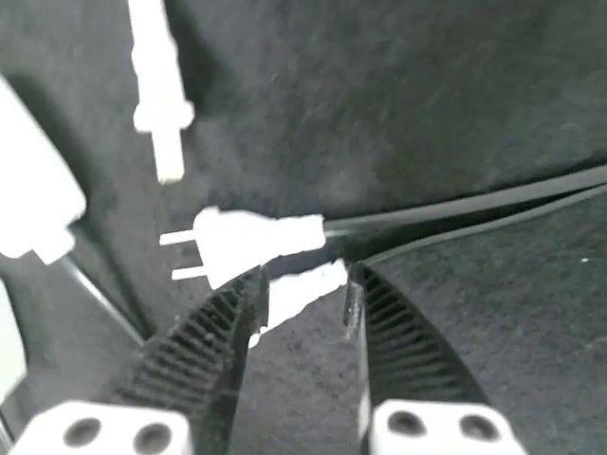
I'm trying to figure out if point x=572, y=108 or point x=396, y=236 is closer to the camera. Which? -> Point x=572, y=108
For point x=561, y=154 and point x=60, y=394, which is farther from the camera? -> Point x=60, y=394
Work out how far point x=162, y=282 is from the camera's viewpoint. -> About 15.7 centimeters
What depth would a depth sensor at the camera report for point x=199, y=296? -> About 15.7 centimeters
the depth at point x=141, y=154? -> About 13.9 centimeters
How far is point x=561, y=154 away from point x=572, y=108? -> About 1.3 centimeters
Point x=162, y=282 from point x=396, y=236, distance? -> About 8.7 centimeters
